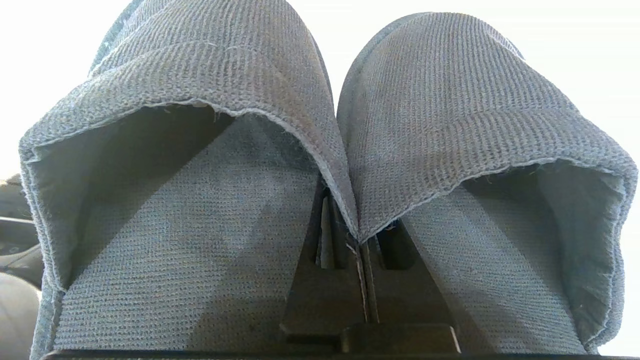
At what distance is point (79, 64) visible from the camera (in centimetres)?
42.3

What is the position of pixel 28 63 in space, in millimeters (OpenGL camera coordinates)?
(-380, 154, -422)

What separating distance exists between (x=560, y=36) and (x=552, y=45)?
0.015 m

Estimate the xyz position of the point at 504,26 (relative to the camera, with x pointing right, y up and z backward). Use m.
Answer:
(0.242, 0.202, -0.417)

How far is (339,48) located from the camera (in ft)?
1.381

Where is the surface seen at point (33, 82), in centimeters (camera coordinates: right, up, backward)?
(-38.0, 13.1, -42.9)

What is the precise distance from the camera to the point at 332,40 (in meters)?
0.418

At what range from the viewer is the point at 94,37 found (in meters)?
0.414

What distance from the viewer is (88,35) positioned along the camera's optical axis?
41.3cm

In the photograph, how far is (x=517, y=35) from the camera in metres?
0.423

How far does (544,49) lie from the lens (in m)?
0.429

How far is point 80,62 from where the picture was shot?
1.386ft

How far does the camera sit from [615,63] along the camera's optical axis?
436 mm
